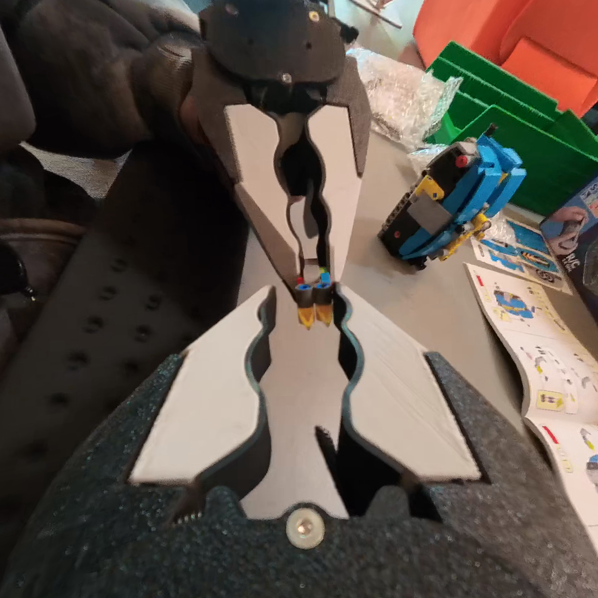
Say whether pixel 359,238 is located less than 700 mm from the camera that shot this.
yes
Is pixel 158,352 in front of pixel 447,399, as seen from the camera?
no
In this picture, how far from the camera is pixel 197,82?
Its depth is about 169 mm.
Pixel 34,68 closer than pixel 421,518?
no
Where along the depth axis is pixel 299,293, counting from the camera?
The camera is 142 mm from pixel 299,293.
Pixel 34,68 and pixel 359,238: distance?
The distance is about 281 mm.
